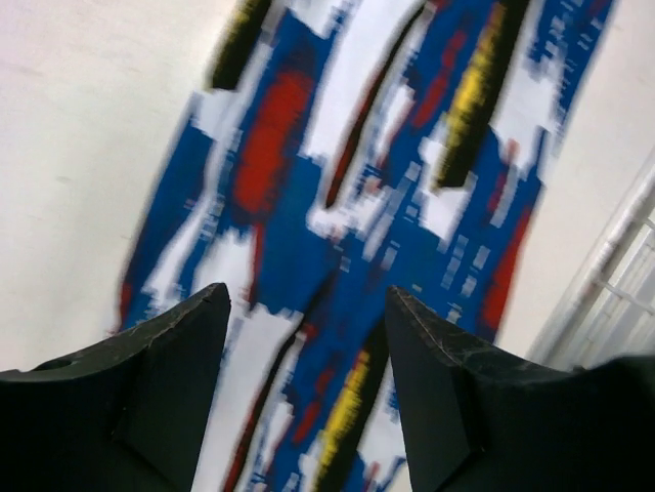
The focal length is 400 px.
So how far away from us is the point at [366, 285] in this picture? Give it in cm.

27.6 cm.

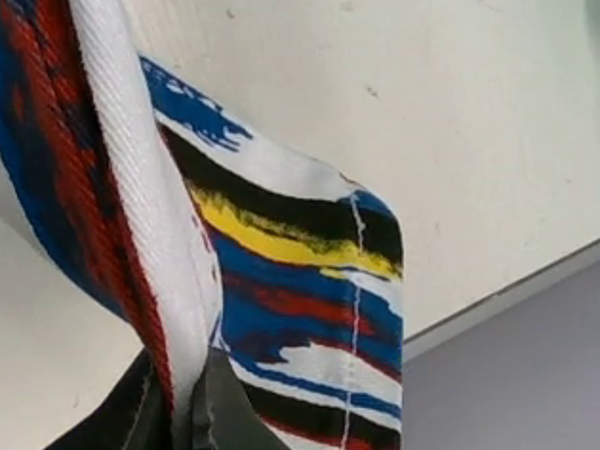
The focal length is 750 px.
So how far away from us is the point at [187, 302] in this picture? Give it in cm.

12.0 cm.

